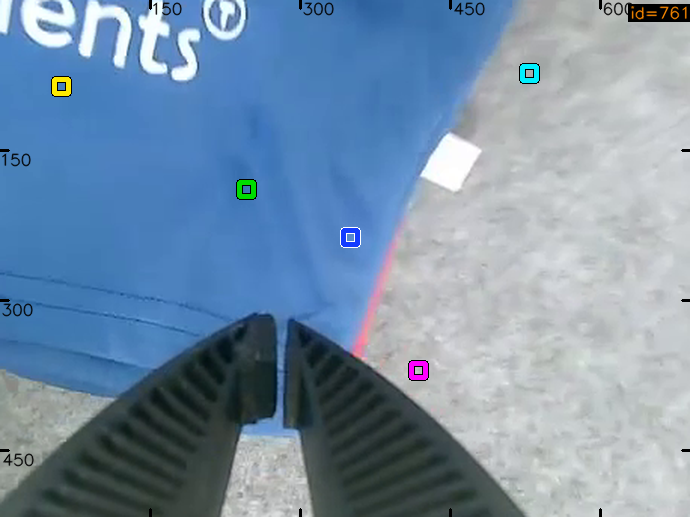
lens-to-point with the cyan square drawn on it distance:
9 inches
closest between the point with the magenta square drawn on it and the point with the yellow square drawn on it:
the point with the yellow square drawn on it
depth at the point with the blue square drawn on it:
8 inches
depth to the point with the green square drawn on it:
7 inches
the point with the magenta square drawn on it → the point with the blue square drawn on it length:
3 inches
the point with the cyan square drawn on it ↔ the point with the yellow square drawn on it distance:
6 inches
